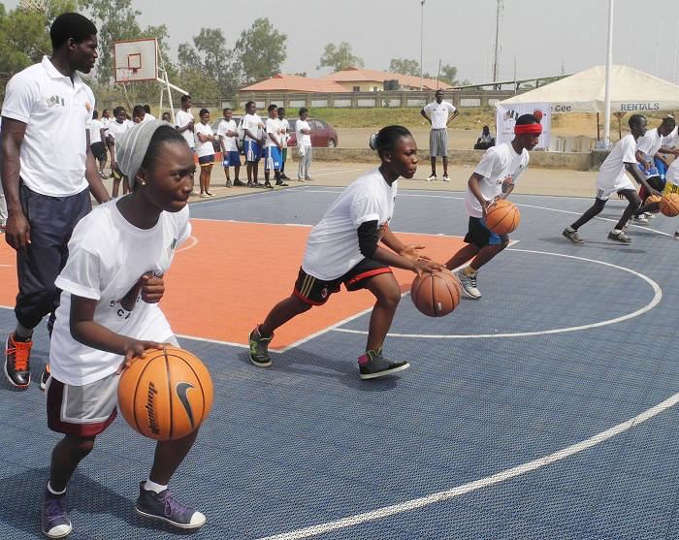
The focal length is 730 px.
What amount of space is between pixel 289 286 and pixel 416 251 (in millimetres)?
3392

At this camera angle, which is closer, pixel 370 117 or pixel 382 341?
pixel 382 341

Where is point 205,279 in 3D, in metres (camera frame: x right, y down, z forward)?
(-1.59, 0.11, 8.60)

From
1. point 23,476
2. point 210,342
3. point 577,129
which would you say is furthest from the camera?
point 577,129

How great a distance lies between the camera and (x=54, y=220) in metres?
4.77

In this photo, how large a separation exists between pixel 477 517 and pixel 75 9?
61510 millimetres

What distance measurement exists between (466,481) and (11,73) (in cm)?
5062

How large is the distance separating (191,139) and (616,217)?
9741mm

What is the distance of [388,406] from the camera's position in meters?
4.80

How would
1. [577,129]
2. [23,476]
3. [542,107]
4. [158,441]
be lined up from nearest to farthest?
[158,441] < [23,476] < [542,107] < [577,129]

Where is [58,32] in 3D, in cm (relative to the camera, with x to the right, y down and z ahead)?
(-175, -148, 453)

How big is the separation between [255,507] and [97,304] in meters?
1.29

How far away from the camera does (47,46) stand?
51.9 m

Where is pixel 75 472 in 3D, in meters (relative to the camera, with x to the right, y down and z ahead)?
(-1.41, 1.08, 3.88)

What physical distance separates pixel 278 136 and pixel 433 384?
14.0 m

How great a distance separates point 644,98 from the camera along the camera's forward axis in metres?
22.9

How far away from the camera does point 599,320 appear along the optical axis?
6.81 m

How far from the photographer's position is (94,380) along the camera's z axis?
10.1 feet

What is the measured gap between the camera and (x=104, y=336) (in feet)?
9.32

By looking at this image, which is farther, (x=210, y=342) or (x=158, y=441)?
(x=210, y=342)

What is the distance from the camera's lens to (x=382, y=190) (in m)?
5.08

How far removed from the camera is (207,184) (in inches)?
671

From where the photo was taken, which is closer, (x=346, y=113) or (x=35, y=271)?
(x=35, y=271)
